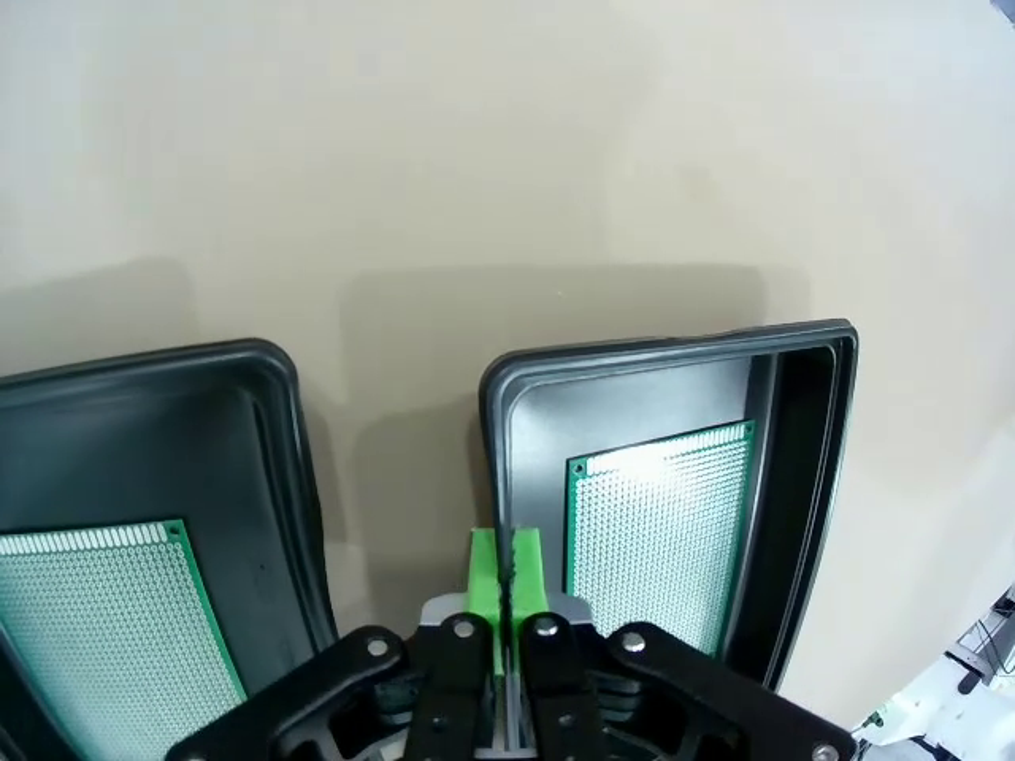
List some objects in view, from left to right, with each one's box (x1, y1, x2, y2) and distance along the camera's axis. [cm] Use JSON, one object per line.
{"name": "green perforated circuit board", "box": [0, 520, 246, 761], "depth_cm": 13.4}
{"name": "green perforated circuit board", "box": [566, 422, 755, 655], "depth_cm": 17.6}

